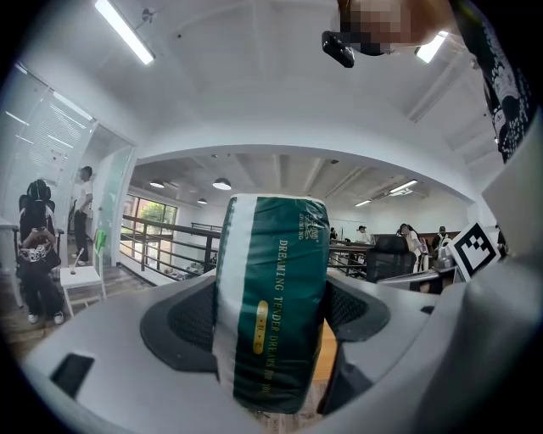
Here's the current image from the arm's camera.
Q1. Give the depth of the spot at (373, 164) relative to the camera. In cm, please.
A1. about 144.0 cm

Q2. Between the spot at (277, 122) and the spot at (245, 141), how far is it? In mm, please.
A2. about 536 mm

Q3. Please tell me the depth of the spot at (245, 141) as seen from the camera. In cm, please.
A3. about 152.9 cm

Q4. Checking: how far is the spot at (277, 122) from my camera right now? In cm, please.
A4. about 155.3 cm

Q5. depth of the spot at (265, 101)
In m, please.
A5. about 1.666 m

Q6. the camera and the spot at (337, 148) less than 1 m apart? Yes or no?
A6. no

